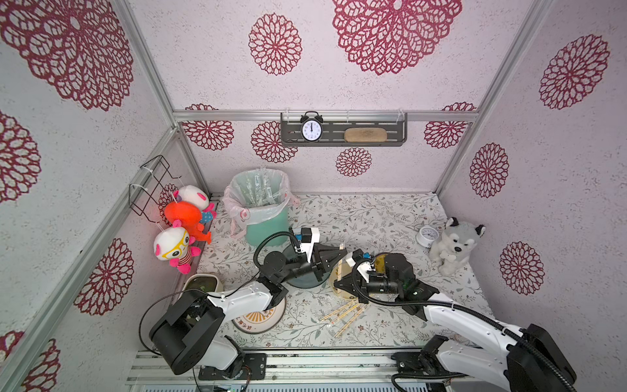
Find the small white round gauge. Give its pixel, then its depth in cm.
(426, 235), 103.1 cm
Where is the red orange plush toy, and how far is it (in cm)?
(195, 227), 98.2 cm
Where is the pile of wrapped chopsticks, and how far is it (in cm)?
(344, 317), 85.6 cm
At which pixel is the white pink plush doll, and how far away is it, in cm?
(208, 210), 104.7 cm
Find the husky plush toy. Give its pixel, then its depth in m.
(452, 250), 0.856 m
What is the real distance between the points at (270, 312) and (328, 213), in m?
0.518
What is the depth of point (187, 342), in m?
0.429
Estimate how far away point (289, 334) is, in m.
0.823
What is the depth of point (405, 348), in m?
0.803
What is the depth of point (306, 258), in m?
0.674
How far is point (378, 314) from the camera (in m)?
0.863
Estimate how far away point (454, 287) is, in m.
0.927
